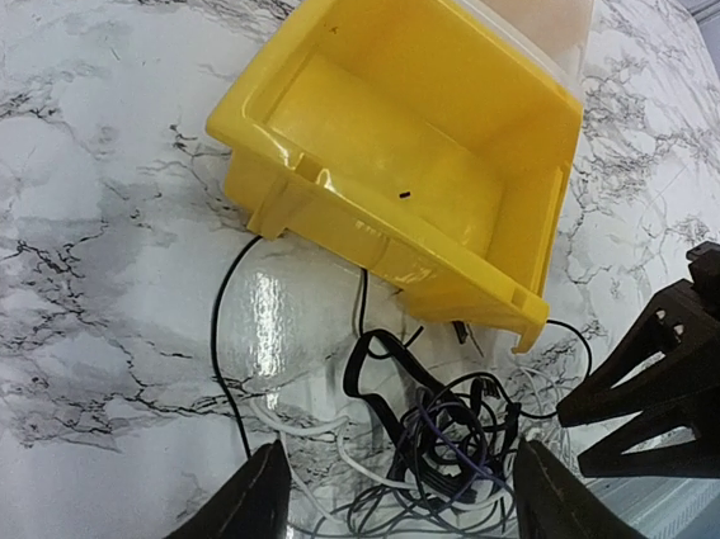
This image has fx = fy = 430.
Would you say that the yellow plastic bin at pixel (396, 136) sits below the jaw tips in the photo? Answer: no
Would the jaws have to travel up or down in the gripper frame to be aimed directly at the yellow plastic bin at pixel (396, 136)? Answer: up
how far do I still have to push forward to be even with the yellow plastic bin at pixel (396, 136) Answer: approx. 7.0 in
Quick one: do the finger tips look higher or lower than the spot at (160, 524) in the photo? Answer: higher
